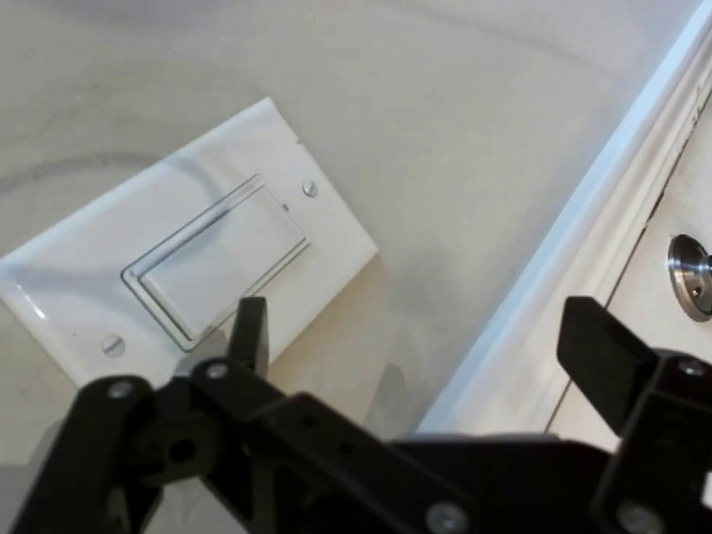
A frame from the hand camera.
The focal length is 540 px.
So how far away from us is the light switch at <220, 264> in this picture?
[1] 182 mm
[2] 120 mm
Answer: 1
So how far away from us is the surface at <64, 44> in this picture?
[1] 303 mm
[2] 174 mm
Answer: 2
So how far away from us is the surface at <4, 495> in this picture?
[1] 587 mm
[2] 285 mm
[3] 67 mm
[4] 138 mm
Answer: 4
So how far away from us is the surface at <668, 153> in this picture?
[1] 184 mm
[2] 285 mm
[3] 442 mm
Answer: 3
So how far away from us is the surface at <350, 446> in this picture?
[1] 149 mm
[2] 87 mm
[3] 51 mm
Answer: 2
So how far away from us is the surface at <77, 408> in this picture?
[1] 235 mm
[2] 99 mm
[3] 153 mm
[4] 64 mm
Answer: 2
